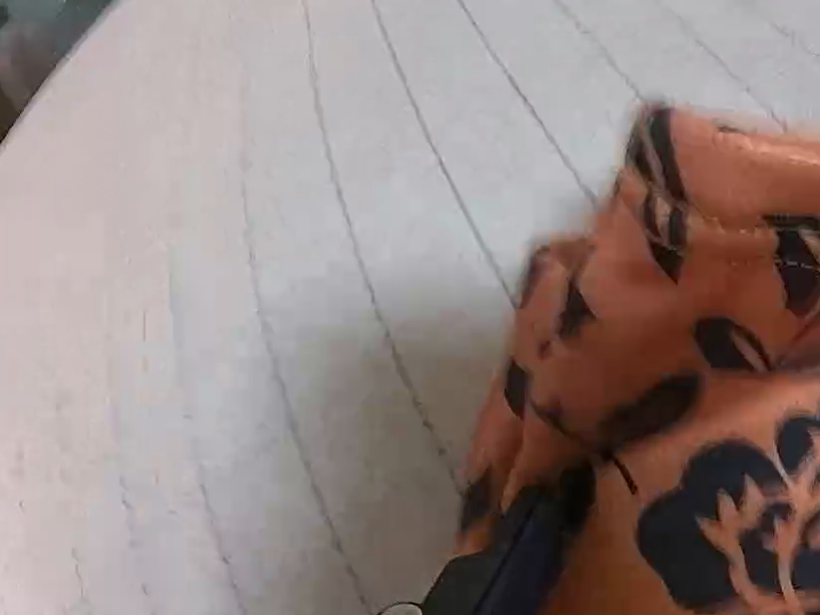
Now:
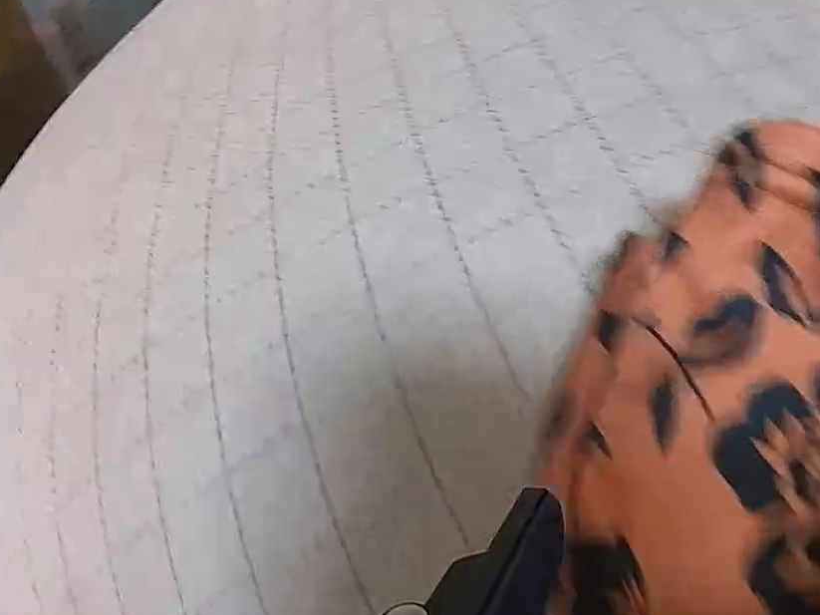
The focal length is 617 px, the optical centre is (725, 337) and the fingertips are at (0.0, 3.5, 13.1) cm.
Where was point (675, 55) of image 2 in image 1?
[621, 9]
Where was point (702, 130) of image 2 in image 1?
[645, 98]
